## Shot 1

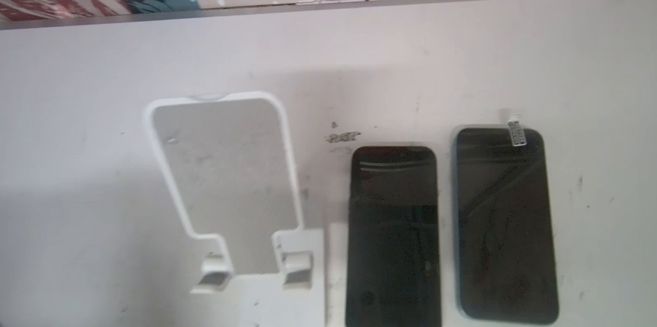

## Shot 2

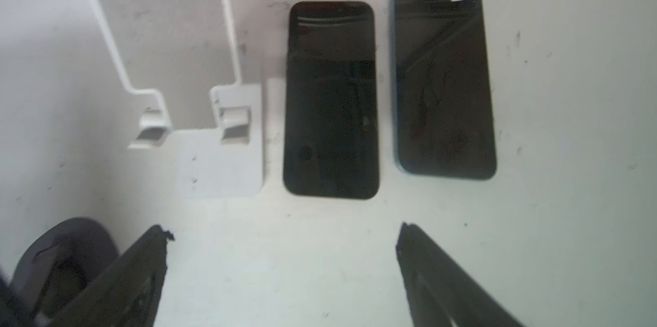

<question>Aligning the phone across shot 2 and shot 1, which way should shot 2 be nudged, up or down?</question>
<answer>Down</answer>
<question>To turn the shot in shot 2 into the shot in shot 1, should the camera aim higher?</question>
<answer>Yes</answer>
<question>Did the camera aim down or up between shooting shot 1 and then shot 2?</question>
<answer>Down</answer>
